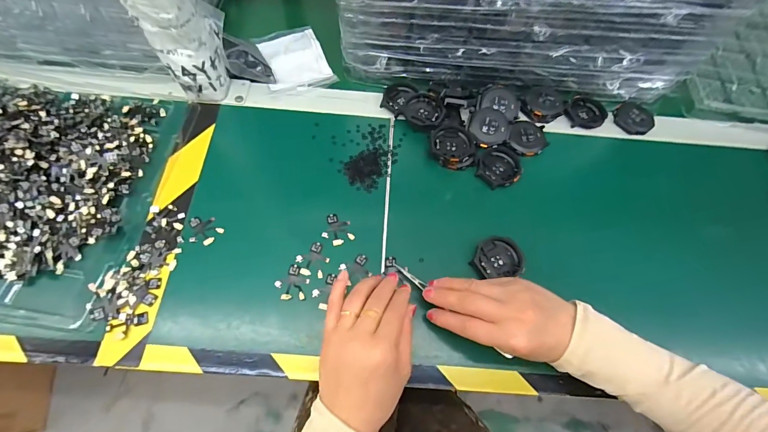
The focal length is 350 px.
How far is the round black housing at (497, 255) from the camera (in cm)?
36.2
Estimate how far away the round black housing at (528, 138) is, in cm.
42.0
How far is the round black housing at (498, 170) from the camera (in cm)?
40.5
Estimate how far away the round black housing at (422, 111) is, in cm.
42.4
